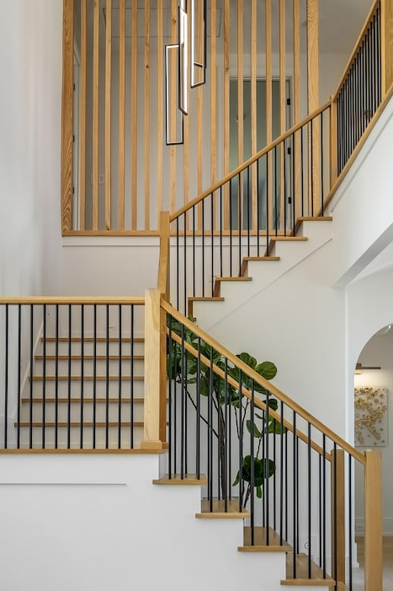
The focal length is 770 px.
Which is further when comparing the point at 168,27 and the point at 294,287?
the point at 168,27

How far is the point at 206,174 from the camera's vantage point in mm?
8578

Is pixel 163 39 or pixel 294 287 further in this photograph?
pixel 163 39

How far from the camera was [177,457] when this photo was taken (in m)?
5.99

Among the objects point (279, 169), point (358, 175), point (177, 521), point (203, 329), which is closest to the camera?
point (177, 521)

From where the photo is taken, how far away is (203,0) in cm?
516

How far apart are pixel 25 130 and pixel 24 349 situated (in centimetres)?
171

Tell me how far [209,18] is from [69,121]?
194 centimetres

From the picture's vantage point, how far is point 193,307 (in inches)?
276

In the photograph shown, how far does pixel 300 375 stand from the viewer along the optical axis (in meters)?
7.04

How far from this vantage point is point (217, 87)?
8967 millimetres

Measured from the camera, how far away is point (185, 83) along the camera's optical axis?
15.8 ft

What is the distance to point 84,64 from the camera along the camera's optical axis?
7745 millimetres

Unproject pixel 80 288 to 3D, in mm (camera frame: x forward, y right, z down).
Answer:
(7717, -1161, -66)

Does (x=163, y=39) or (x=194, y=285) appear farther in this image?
(x=163, y=39)

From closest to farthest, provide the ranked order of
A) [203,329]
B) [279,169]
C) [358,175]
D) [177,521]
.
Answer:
[177,521] < [358,175] < [203,329] < [279,169]

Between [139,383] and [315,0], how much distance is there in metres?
4.46

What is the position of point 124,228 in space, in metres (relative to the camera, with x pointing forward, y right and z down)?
(8.51, -0.79, -0.73)

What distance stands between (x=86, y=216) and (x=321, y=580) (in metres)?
4.97

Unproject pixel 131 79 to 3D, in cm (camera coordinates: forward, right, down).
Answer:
(844, -70, -232)

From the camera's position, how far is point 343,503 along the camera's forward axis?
16.8 ft

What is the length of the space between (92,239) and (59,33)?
2022mm

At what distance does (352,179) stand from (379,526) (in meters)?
2.66
